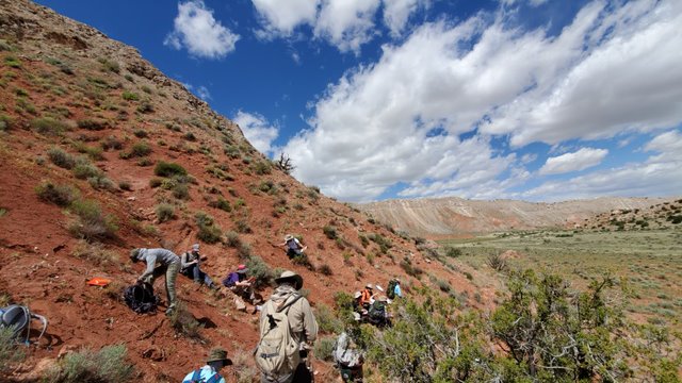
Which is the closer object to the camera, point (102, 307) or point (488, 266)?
point (102, 307)

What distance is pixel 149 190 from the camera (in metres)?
12.2

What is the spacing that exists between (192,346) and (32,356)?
226 centimetres

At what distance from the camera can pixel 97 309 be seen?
16.9 feet

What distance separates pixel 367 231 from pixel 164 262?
1460cm

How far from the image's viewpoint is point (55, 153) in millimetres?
10297

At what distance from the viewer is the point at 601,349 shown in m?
3.40

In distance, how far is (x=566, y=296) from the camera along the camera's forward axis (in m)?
4.25

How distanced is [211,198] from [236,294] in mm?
5839

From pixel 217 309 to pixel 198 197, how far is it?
6.75 meters

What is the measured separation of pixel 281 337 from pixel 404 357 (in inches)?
67.9

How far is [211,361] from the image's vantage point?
4.48m

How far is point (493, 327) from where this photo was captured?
4.29m

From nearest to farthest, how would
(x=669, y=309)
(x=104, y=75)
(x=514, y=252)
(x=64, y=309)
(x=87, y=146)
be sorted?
(x=64, y=309) → (x=87, y=146) → (x=669, y=309) → (x=104, y=75) → (x=514, y=252)

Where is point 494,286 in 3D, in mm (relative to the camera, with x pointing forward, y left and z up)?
(20141, -9506, -5888)

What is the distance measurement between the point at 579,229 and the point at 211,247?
260ft

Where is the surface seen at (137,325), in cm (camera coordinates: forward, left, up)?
(533, 332, -219)

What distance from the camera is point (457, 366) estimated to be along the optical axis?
3.65 m

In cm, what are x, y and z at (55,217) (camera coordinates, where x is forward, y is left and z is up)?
(709, 619, -57)

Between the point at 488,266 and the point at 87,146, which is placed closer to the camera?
the point at 87,146

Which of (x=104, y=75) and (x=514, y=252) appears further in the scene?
(x=514, y=252)

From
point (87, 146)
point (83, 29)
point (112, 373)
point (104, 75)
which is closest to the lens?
point (112, 373)

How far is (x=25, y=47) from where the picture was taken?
19.6 meters
